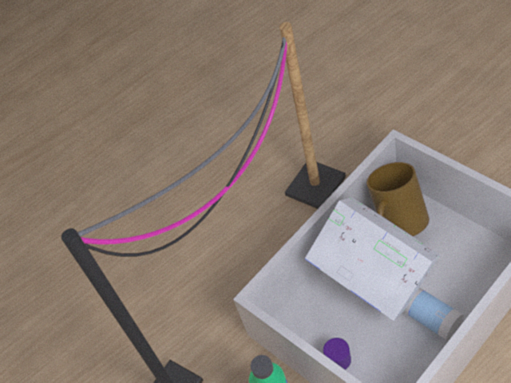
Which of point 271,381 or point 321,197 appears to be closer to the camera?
point 271,381

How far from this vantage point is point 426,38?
1590 mm

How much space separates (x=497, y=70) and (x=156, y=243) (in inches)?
28.76

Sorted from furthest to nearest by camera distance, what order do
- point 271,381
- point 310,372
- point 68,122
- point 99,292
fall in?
1. point 68,122
2. point 310,372
3. point 271,381
4. point 99,292

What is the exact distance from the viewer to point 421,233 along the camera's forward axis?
1.313 m

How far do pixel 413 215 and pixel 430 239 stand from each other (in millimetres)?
71

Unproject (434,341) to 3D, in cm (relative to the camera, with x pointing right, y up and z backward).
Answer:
(27.4, -22.9, -119.4)

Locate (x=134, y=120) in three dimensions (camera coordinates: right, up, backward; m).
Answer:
(-0.248, 0.145, -1.596)

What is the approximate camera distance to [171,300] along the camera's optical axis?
1324mm

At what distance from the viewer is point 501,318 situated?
1197 mm

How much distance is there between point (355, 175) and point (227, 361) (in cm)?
36.3

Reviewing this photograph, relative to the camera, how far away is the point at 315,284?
1290mm

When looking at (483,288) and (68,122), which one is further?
(68,122)

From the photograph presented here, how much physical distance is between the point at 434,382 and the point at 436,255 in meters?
0.190

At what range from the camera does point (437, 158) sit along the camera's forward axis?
1254 mm

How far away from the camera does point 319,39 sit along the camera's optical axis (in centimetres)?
164.4

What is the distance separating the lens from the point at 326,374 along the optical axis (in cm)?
109.7
